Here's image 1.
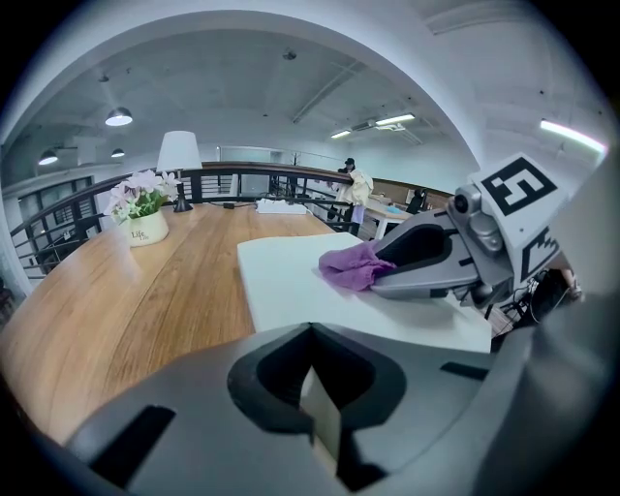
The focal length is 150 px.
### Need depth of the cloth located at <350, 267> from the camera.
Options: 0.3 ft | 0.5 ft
0.5 ft

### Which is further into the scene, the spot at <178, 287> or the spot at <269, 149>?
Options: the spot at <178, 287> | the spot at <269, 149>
the spot at <269, 149>

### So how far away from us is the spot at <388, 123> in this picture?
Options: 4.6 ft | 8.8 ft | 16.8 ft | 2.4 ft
8.8 ft

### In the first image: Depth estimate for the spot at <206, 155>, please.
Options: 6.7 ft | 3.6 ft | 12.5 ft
12.5 ft

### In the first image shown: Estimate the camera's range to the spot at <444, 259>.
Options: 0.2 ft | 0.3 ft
0.3 ft

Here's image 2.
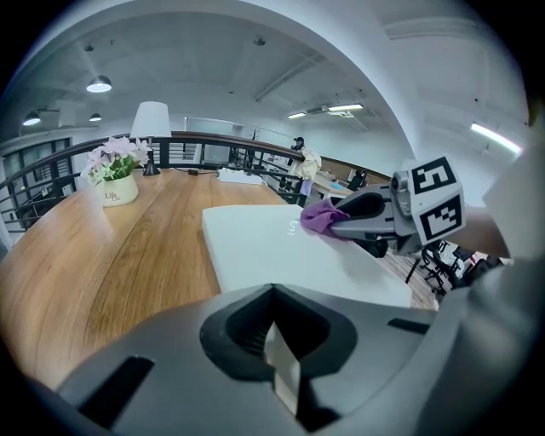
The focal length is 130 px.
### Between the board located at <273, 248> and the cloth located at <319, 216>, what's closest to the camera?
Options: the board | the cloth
the board

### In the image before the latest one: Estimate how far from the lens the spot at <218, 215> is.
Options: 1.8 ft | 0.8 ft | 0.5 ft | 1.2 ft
1.8 ft

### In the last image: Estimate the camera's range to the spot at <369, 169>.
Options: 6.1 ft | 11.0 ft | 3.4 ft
11.0 ft

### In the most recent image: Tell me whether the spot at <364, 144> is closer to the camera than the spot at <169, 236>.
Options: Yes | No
No

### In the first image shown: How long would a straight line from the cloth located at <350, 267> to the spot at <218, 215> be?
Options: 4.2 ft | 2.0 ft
2.0 ft

